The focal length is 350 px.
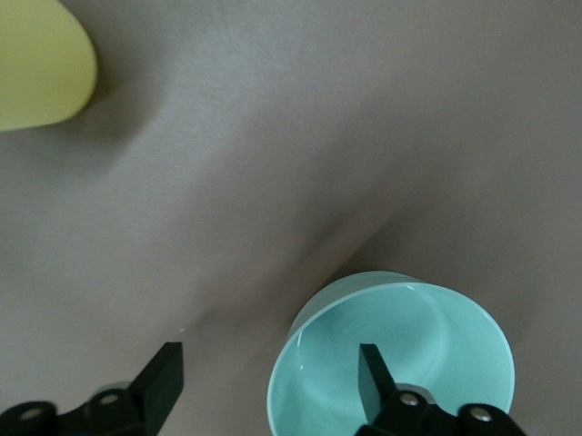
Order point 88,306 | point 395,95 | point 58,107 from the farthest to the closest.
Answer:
point 88,306
point 395,95
point 58,107

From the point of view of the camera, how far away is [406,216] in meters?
0.19

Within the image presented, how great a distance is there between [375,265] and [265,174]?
7.7 cm

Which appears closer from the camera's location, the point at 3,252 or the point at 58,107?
the point at 58,107

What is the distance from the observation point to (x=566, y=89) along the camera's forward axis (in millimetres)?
172

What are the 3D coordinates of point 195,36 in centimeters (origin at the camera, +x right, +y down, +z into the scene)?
(-4.5, -8.4, 15.9)

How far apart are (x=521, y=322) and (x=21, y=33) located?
0.889 feet

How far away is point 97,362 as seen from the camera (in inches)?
7.86

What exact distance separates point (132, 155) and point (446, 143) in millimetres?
156

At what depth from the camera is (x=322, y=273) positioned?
0.19 m

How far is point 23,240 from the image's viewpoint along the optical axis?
180 millimetres

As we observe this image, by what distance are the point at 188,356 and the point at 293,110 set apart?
0.484 ft

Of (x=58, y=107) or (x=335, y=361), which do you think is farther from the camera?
(x=335, y=361)

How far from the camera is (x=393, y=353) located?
202mm

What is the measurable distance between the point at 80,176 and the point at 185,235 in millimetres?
58

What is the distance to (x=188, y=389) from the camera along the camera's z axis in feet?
0.68

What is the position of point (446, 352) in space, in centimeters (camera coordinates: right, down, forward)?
(8.4, 7.2, 19.2)

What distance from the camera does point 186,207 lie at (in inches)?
7.07

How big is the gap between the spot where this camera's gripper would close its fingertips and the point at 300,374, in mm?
46

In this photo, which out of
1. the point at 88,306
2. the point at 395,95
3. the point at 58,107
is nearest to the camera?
the point at 58,107

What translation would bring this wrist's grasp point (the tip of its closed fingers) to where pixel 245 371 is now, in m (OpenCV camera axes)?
(-0.018, 0.025, 0.041)

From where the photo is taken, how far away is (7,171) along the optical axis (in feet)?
0.56

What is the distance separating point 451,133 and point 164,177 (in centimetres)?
14.5

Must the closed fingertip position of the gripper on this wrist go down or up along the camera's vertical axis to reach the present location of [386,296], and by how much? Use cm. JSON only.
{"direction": "up", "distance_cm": 2.1}

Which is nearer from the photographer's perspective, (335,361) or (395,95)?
(395,95)

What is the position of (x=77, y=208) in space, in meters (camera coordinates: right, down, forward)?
(-0.110, -0.007, 0.177)

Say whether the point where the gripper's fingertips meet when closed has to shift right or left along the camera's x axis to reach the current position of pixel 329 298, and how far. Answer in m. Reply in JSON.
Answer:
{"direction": "right", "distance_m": 0.027}
